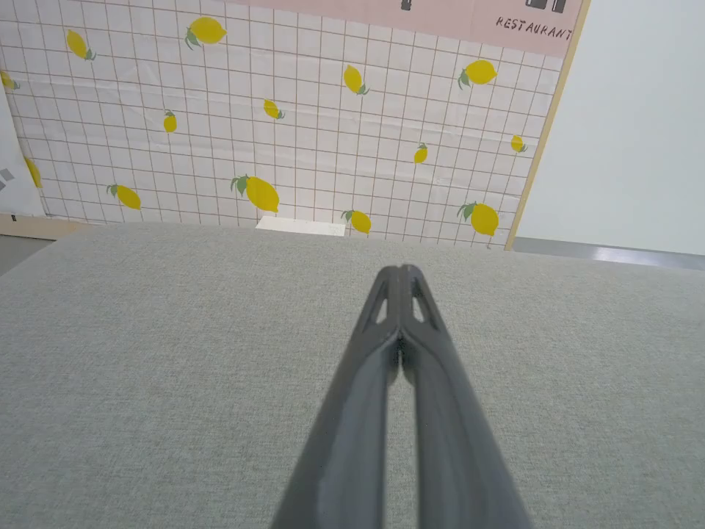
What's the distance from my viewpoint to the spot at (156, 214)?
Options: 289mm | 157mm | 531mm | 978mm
978mm
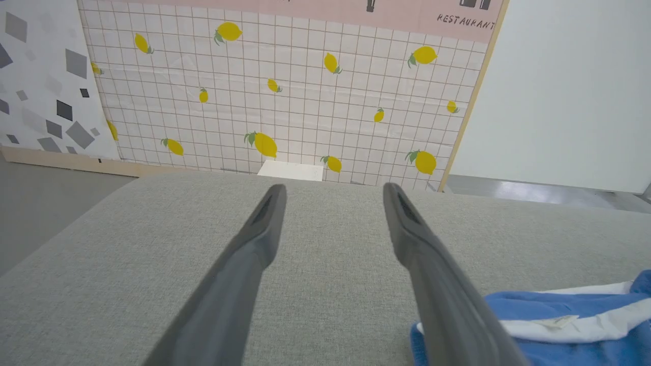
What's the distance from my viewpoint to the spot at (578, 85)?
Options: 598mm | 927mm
927mm
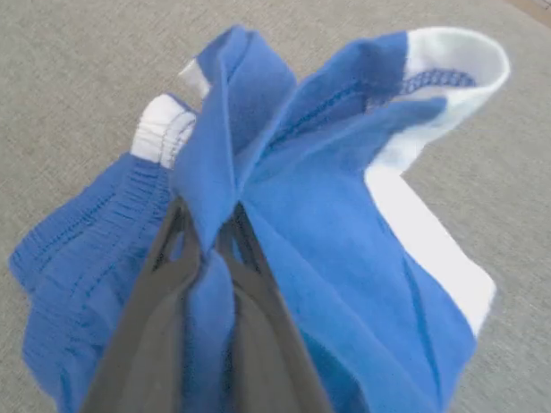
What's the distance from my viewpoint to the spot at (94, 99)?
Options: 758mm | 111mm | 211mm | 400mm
211mm
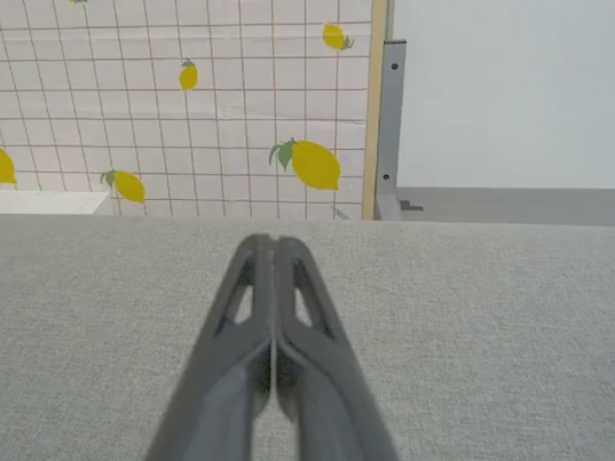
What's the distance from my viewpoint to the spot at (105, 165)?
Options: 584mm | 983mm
983mm
